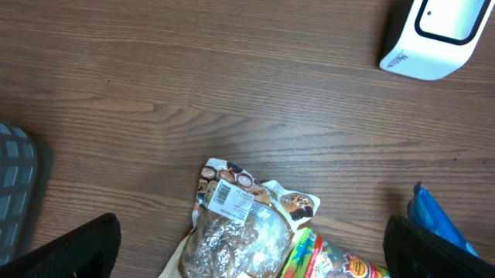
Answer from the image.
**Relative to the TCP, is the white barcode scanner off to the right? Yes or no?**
yes

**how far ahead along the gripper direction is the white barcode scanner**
around 248 mm

